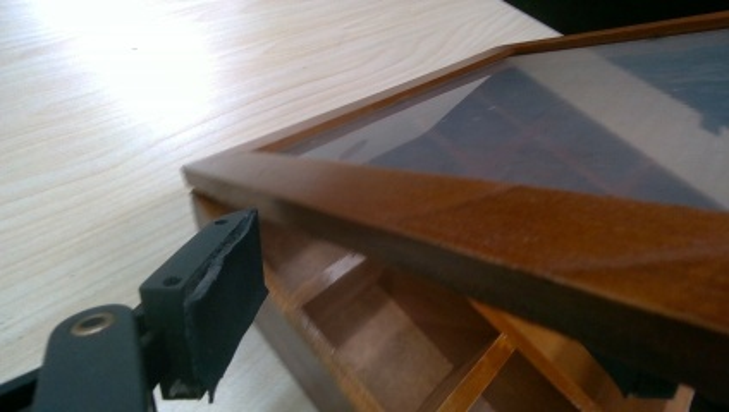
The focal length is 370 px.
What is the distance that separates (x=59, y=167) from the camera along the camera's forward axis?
0.208 metres

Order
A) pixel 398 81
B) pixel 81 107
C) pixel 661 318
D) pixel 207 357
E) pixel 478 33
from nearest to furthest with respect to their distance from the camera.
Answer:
1. pixel 661 318
2. pixel 207 357
3. pixel 81 107
4. pixel 398 81
5. pixel 478 33

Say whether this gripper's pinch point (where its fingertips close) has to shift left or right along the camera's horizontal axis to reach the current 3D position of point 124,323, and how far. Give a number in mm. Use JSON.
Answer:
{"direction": "left", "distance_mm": 49}

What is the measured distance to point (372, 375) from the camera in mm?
174

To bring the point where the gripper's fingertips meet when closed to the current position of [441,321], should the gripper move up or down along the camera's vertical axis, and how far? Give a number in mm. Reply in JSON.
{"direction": "down", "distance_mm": 53}

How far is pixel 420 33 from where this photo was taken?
0.408m

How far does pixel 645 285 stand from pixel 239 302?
0.073m

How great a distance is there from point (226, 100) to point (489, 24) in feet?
1.170

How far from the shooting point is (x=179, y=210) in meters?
0.208

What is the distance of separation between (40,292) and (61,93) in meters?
0.145

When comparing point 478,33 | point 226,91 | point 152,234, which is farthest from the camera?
point 478,33

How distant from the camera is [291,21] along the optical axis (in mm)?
361

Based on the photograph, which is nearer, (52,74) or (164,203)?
(164,203)

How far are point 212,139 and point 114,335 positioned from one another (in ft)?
0.683

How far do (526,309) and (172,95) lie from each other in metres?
0.275

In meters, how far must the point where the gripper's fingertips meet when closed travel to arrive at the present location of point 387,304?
0.094

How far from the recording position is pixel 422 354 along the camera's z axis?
0.181 metres

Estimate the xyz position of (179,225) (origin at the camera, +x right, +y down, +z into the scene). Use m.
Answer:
(-0.100, 0.011, 0.202)

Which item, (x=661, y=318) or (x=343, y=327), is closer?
(x=661, y=318)

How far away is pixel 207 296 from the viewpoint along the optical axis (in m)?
0.068

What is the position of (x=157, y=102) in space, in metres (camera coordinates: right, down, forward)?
(-0.142, -0.071, 0.256)

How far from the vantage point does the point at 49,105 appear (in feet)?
0.763

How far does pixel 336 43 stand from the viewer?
0.354 m

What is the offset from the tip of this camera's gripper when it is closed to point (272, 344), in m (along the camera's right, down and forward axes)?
(-0.051, 0.056, 0.055)

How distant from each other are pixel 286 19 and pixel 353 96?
0.126 m

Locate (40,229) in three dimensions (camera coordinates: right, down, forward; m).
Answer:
(-0.161, 0.012, 0.184)

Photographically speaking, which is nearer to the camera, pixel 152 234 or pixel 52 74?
pixel 152 234
